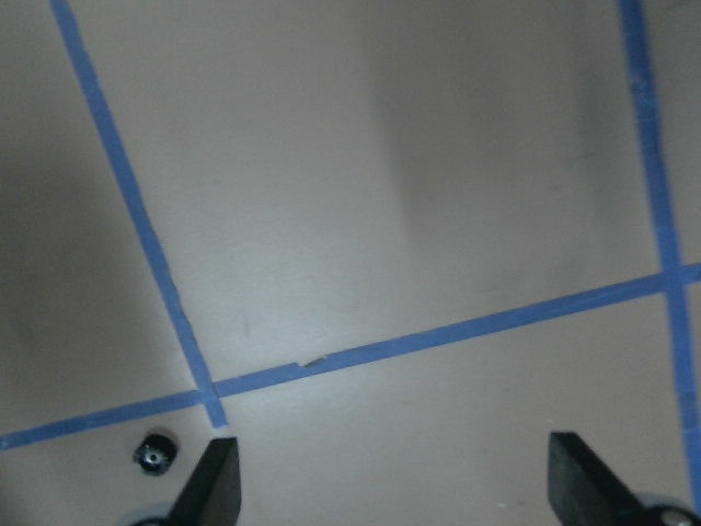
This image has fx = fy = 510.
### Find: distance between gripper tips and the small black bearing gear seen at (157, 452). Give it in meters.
approx 0.193 meters

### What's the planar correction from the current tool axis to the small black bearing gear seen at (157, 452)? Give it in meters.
0.126 meters left, then 0.067 meters down

